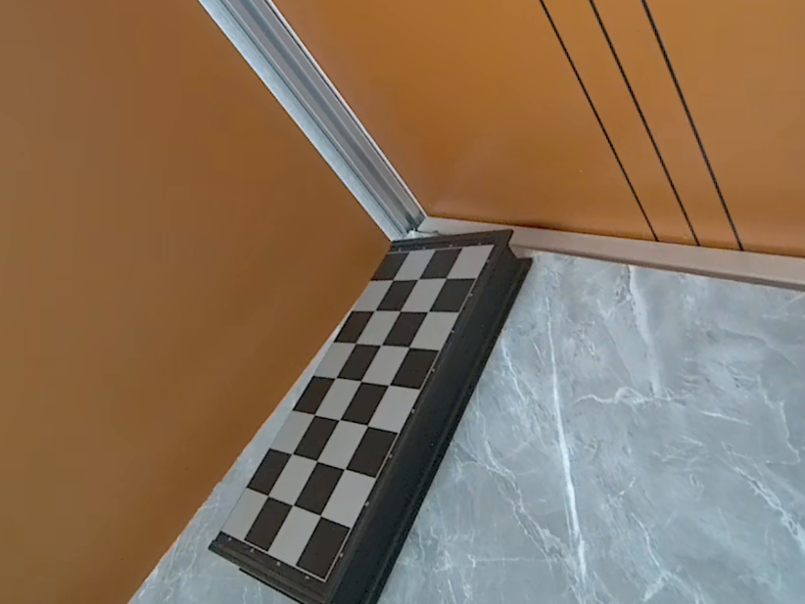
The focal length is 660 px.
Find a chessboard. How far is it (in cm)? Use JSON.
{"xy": [316, 529], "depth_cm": 47.4}
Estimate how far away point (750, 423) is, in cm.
38.5
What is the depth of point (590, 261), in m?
0.551
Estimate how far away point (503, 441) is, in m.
0.481
